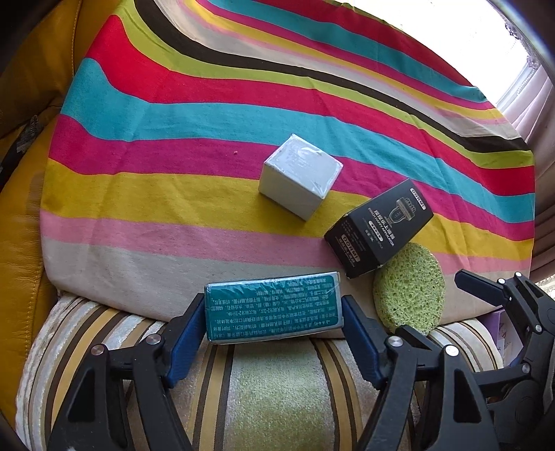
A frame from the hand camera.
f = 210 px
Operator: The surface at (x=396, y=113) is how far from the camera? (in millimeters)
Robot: 263 mm.
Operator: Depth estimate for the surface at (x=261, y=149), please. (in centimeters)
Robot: The surface at (x=261, y=149) sits about 17.9 cm away.
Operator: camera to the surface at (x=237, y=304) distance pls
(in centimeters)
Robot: Close to 9.8 cm.
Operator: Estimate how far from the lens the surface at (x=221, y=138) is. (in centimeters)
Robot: Maybe 17.8 cm.
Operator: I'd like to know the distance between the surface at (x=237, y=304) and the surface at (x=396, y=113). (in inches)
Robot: The distance is about 14.3 in.
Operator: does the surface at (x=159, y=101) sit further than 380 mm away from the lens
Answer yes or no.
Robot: No
